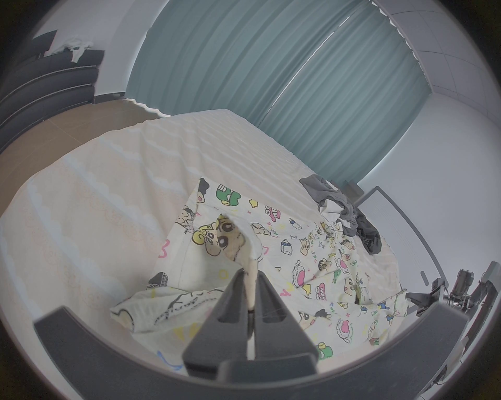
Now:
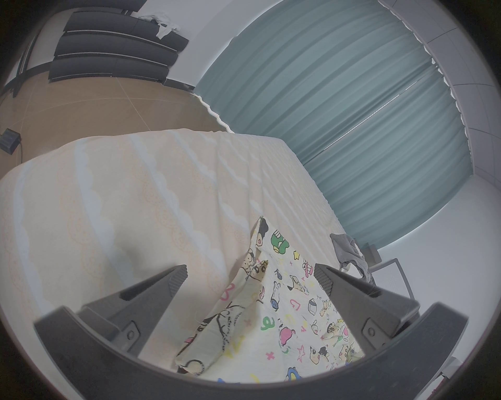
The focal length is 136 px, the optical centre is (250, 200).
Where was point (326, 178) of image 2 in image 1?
[285, 132]
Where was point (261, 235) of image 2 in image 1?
[202, 192]
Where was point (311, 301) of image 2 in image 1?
[283, 243]
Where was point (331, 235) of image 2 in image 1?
[300, 180]
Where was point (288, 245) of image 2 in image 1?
[239, 195]
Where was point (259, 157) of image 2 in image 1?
[196, 129]
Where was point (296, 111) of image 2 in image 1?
[233, 77]
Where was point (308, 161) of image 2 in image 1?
[261, 121]
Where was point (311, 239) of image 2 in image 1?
[273, 186]
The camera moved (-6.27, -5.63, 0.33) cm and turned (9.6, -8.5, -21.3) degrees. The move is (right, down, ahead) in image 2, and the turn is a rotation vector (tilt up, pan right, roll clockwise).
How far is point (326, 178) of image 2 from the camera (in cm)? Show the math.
Same point in image 1: (285, 132)
Lens distortion: too large to triangulate
Estimated depth ≈ 136.9 cm
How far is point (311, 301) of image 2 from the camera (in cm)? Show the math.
Same point in image 1: (283, 243)
Lens distortion: too large to triangulate
Estimated depth ≈ 21.0 cm
